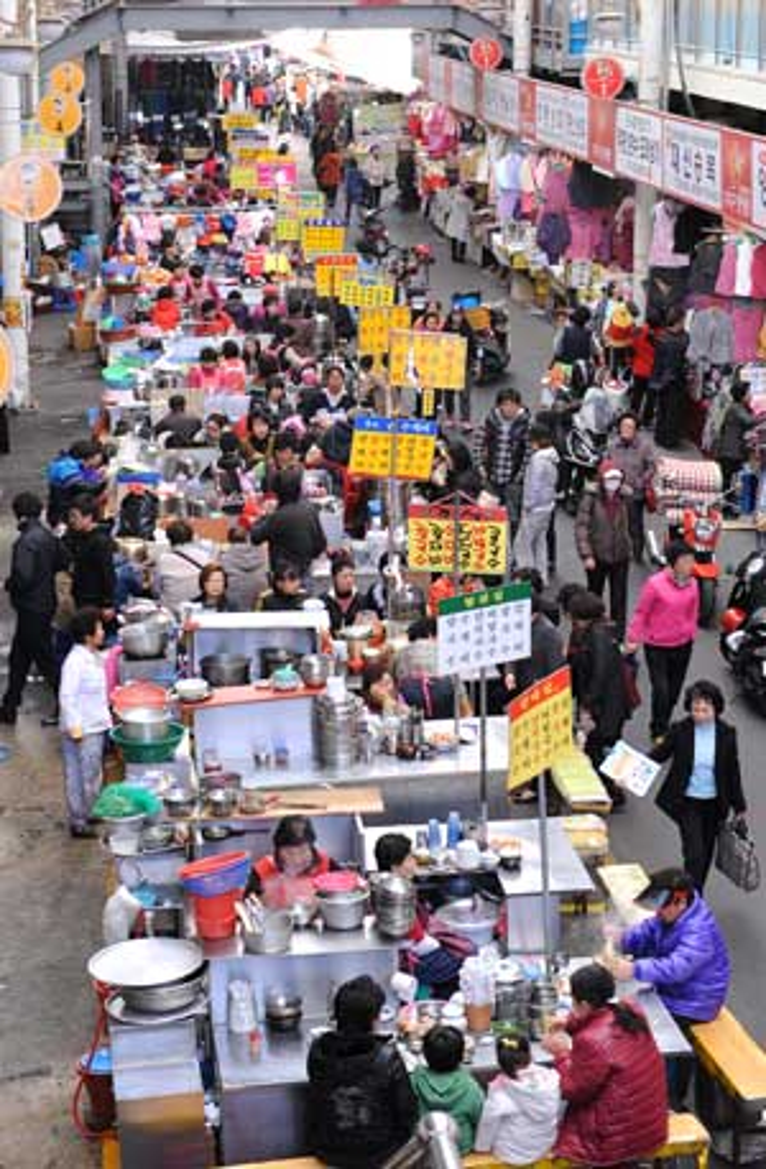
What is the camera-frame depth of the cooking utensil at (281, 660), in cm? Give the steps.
Edges: (259, 660), (300, 660)
True size across the view ≈ 24.2 cm
Size in the image = 300 − 259 = 41 px
Focal length ≈ 1980 px
Distance from the camera = focal length × true size / size in the image = 1980 × 24.2 / 41 = 1168.7 cm
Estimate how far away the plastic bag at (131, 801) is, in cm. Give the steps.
Edges: (93, 807), (161, 802)
True size across the view ≈ 34.7 cm
Size in the image = √((161 − 93)² + (807 − 802)²) = 68 px
Distance from the camera = focal length × true size / size in the image = 1980 × 34.7 / 68 = 1010.4 cm
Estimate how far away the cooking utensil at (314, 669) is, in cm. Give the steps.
Edges: (298, 671), (334, 671)
True size across the view ≈ 19.8 cm
Size in the image = 334 − 298 = 36 px
Distance from the camera = focal length × true size / size in the image = 1980 × 19.8 / 36 = 1089.0 cm
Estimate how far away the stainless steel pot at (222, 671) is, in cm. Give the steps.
Edges: (200, 671), (250, 671)
True size across the view ≈ 29.1 cm
Size in the image = 250 − 200 = 50 px
Distance from the camera = focal length × true size / size in the image = 1980 × 29.1 / 50 = 1152.4 cm
